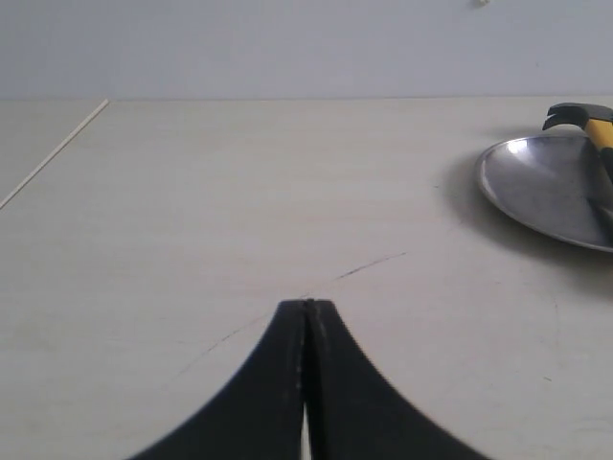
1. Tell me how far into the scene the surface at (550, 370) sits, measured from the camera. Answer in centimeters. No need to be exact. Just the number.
30
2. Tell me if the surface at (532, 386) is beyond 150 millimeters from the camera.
yes
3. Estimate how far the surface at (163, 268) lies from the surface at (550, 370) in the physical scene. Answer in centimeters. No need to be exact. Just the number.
29
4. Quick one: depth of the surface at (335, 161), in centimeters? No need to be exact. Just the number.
53
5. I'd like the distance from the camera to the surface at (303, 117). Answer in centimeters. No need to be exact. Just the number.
63
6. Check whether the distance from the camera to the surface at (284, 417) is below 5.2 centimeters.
no
